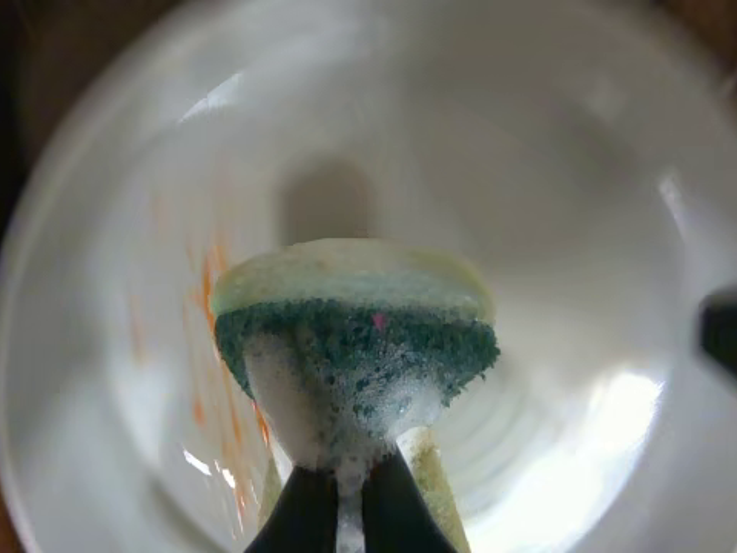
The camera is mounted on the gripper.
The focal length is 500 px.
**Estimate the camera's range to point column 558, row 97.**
It's 135mm away.

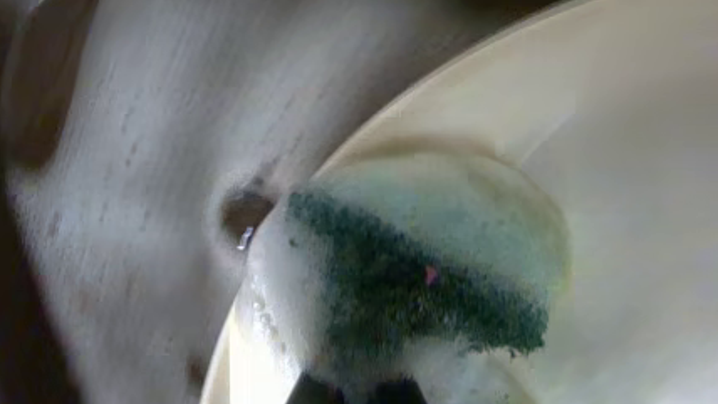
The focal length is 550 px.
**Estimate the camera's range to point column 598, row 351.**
It's 91mm away.

